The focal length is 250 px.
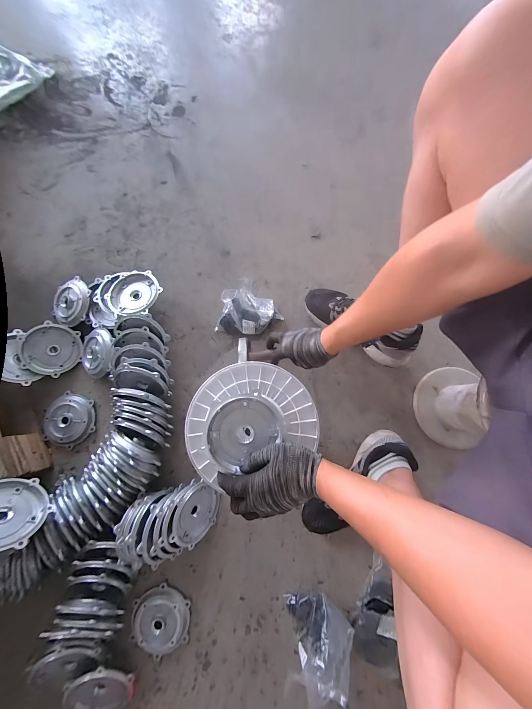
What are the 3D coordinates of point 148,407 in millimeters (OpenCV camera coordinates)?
(-250, 112, 535)

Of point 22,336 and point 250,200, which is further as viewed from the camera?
point 250,200

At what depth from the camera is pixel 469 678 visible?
21.2cm

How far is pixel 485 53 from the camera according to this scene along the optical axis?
245 mm

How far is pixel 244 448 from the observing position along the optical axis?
15.75 inches

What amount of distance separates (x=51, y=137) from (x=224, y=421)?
1097 millimetres

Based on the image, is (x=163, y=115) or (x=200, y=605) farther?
(x=163, y=115)

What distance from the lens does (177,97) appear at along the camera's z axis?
0.840 metres

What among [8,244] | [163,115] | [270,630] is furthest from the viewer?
[163,115]

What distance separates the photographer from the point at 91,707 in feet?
1.762

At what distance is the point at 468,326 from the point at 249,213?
0.640 m

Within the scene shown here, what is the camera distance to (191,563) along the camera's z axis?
0.586 metres

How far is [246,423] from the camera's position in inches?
15.90

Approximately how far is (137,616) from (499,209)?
90.2 centimetres

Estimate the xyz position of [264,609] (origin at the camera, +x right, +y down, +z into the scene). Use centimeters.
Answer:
(-0.3, 59.0, 58.1)

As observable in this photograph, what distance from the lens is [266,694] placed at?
55.2 cm

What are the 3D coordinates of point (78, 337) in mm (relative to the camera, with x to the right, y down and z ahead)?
(-502, -46, 672)

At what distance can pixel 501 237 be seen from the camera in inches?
8.55

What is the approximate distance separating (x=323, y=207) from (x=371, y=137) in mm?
290

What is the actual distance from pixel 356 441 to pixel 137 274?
2.324ft

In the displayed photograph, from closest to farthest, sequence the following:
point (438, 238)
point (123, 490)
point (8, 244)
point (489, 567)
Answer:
point (489, 567)
point (438, 238)
point (123, 490)
point (8, 244)

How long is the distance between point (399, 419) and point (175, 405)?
57.9cm

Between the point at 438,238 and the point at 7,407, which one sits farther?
the point at 7,407
